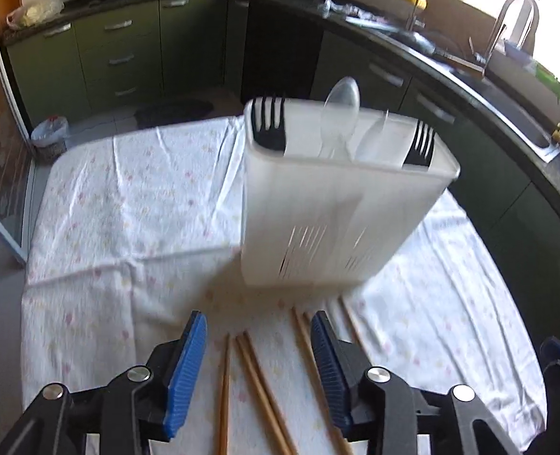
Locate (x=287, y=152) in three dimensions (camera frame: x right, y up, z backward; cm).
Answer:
(0.6, 5.5, -21.0)

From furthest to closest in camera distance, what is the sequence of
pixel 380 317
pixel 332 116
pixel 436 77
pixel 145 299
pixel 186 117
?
pixel 186 117 → pixel 436 77 → pixel 380 317 → pixel 145 299 → pixel 332 116

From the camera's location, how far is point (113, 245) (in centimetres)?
27.2

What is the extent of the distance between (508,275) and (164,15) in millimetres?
1855

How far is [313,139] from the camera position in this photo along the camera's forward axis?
0.205 meters

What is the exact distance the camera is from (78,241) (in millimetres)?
268

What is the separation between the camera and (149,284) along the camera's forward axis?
255mm

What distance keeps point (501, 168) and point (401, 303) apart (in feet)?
1.633

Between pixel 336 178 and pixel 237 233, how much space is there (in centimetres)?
16.7

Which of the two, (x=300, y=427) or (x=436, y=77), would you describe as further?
(x=436, y=77)

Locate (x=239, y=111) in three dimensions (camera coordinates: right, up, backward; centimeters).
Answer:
(-23.6, 71.2, -168.9)

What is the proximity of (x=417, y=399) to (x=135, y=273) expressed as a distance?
26.3cm

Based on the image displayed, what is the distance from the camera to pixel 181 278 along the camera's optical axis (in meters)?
0.264

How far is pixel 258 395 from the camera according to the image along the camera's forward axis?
0.689 ft

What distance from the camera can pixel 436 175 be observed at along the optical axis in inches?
6.51

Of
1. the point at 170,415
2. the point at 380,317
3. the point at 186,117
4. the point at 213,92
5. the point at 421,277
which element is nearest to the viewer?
the point at 170,415

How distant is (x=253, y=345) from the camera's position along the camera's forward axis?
235 millimetres

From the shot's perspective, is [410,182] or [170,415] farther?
[410,182]

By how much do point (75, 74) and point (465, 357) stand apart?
1898 mm

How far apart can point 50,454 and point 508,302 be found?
462 mm

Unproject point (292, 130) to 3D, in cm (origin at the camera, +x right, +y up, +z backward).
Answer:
(0.9, 6.8, -20.0)

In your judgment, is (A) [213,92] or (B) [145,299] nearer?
(B) [145,299]

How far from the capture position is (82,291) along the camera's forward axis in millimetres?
236
